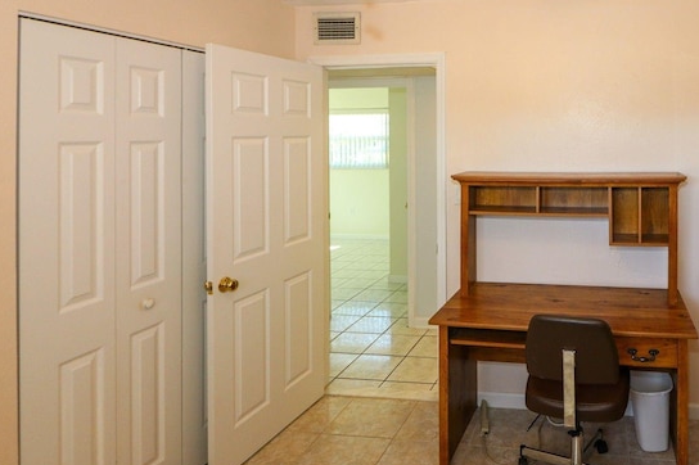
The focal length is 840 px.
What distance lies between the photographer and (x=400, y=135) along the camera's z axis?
7625 millimetres

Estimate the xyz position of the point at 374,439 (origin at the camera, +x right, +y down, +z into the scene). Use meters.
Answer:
(0.12, 1.02, 4.11)

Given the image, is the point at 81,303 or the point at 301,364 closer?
the point at 81,303

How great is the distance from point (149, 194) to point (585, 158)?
2.30 m

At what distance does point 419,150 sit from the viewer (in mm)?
6326

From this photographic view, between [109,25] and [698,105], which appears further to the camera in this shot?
[698,105]

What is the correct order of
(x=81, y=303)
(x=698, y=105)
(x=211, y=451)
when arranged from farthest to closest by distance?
(x=698, y=105) → (x=211, y=451) → (x=81, y=303)

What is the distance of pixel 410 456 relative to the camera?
12.8 feet

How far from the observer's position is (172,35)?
3404 millimetres

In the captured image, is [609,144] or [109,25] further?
[609,144]

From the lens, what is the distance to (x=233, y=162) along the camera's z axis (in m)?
3.65

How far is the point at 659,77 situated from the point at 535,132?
666 mm

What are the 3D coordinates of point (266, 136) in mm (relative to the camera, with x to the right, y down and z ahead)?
(-384, -443, 3905)

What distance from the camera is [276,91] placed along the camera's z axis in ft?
13.1

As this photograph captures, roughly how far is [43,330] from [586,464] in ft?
7.53

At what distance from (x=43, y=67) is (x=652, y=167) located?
3.01 m

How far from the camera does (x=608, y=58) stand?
14.2ft

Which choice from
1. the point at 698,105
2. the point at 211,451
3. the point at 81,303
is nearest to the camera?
the point at 81,303

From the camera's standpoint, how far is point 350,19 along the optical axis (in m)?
4.59

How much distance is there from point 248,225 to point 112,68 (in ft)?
3.42

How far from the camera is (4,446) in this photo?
2.57 meters

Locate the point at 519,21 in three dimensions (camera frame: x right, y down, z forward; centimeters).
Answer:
(89, -110, 442)

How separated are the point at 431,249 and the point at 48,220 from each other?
401cm
